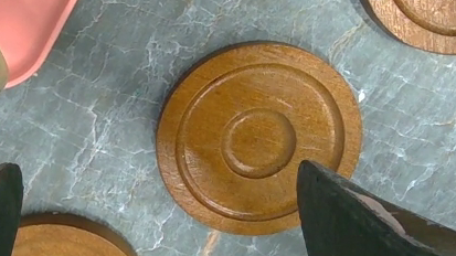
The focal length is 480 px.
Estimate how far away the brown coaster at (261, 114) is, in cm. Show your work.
Physical size ~ 10.7 cm
Edges: (182, 206), (329, 66)
Size in the image = sqrt((329 - 182)**2 + (206 - 66)**2) = 203 px
Depth = focal length * physical size / size in the image = 480 * 10.7 / 203 = 25.3 cm
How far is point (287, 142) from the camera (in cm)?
25.9
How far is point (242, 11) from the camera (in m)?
0.241
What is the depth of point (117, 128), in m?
0.260
